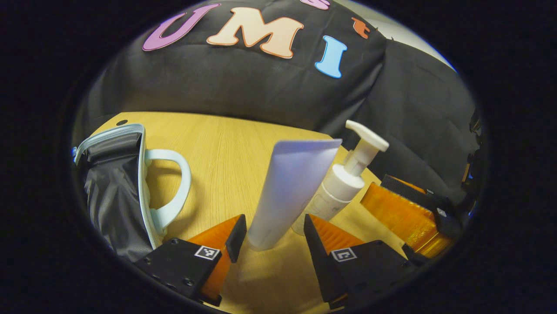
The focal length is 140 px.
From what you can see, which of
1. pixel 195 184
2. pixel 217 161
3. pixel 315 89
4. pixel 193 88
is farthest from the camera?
pixel 315 89

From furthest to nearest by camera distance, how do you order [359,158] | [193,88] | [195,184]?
[193,88]
[195,184]
[359,158]

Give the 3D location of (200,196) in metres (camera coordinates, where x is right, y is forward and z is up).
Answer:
(-0.119, 0.184, -0.062)

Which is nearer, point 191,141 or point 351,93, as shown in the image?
point 191,141

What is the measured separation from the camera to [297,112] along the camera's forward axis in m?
0.58

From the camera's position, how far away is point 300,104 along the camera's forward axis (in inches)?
21.98

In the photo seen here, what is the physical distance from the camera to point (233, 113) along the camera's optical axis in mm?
505

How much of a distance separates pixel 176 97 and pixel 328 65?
658 mm

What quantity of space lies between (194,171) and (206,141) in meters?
0.12

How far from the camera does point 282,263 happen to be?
13.2 cm

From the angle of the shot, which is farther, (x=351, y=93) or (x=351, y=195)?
(x=351, y=93)

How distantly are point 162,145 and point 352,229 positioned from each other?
45.7 centimetres

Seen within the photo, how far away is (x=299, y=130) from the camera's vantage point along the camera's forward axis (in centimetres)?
61.5

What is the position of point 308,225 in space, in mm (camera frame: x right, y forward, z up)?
(30, 126, -76)

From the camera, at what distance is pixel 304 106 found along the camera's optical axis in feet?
1.86

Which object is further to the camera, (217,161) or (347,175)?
(217,161)

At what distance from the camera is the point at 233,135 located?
38.1cm

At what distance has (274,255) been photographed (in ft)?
0.46

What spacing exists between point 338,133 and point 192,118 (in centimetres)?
73.3

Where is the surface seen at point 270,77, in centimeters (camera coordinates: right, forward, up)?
(-3.3, 44.4, 35.7)

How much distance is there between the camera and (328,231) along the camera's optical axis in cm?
10.1

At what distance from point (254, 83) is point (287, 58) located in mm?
180

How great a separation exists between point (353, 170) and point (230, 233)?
0.13 meters
